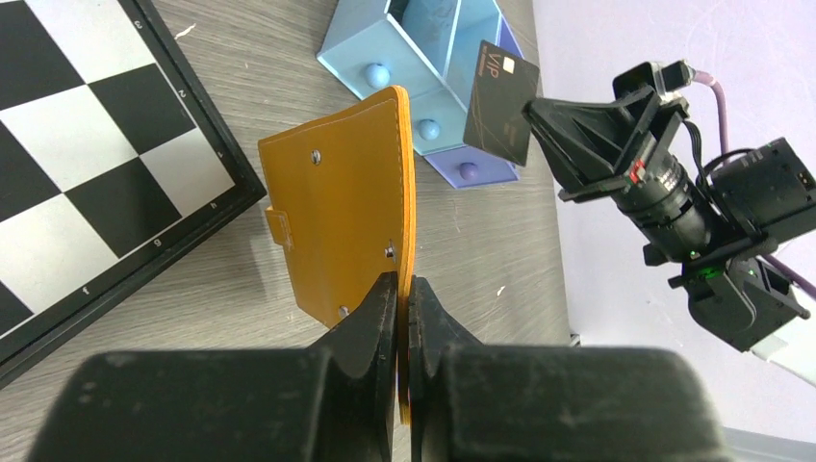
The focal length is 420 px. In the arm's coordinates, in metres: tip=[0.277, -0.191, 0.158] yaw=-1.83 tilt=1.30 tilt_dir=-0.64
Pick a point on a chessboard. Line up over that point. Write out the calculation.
Chessboard: pixel (128, 177)
Where the gripper would land: (199, 299)
Offset right in the image ≈ -0.051 m
Offset up in the image ≈ 0.053 m
Image right, in the arm's axes = (cos(yaw), sin(yaw)) = (cos(-1.83), sin(-1.83)) = (-0.256, -0.967)
Image up, in the arm's axes = (-sin(yaw), cos(yaw)) = (0.967, -0.256)
Move = offset right · image right + offset up · image up = -0.051 · (-0.256, -0.967) + 0.053 · (0.967, -0.256) = (0.064, 0.036) m
Target = tip + move = (0.277, -0.191) + (0.064, 0.036) = (0.341, -0.155) m
Length of the move = √(0.064² + 0.036²) = 0.073 m
Already lined up (within 0.02 m)? 0.073 ≥ 0.02, so no
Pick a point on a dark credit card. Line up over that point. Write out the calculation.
Dark credit card: pixel (505, 81)
Where the gripper would land: (199, 299)
Offset right in the image ≈ 0.138 m
Offset up in the image ≈ 0.160 m
Image right, in the arm's axes = (cos(yaw), sin(yaw)) = (cos(-1.83), sin(-1.83)) = (-0.256, -0.967)
Image up, in the arm's axes = (-sin(yaw), cos(yaw)) = (0.967, -0.256)
Move = offset right · image right + offset up · image up = 0.138 · (-0.256, -0.967) + 0.160 · (0.967, -0.256) = (0.119, -0.174) m
Target = tip + move = (0.277, -0.191) + (0.119, -0.174) = (0.396, -0.365) m
Length of the move = √(0.119² + (-0.174)²) = 0.211 m
Already lined up (within 0.02 m)? 0.211 ≥ 0.02, so no
